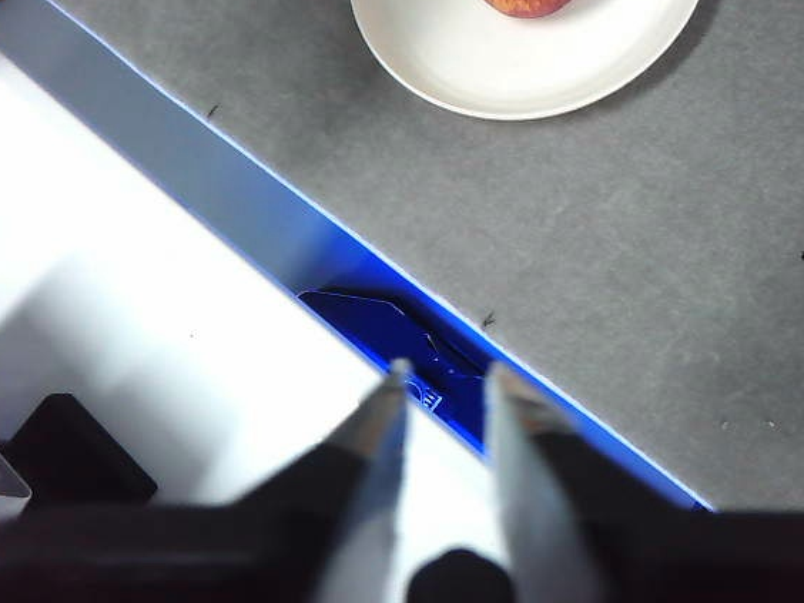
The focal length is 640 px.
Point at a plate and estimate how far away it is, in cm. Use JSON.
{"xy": [488, 64], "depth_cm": 37.1}
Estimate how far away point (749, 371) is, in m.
0.319
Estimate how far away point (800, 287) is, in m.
0.321
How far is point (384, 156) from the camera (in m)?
0.378
